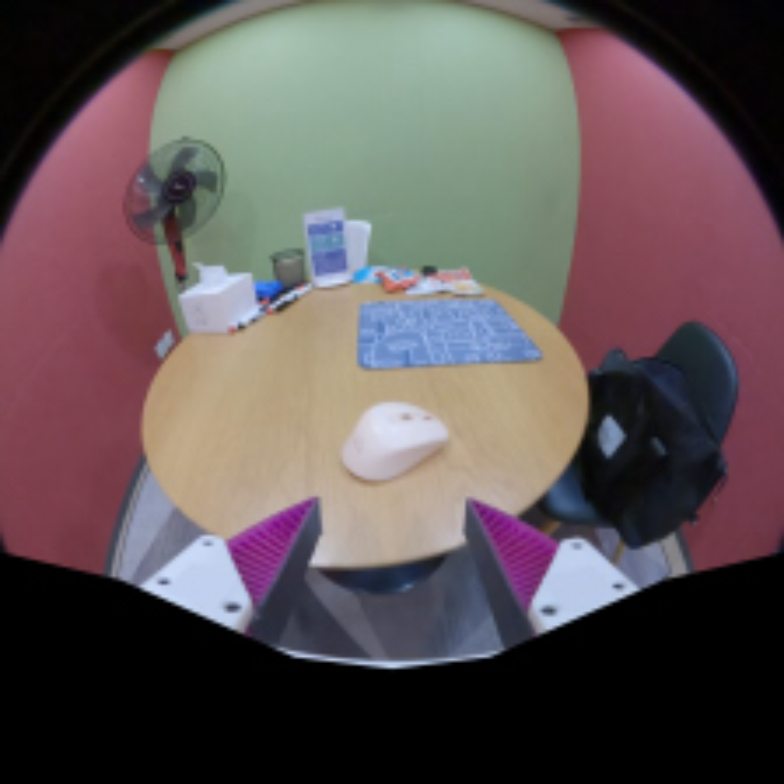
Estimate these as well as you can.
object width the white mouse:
3.9 inches.
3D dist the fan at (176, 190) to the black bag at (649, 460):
59.2 inches.
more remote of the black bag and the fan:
The fan.
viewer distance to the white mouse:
11.2 inches.
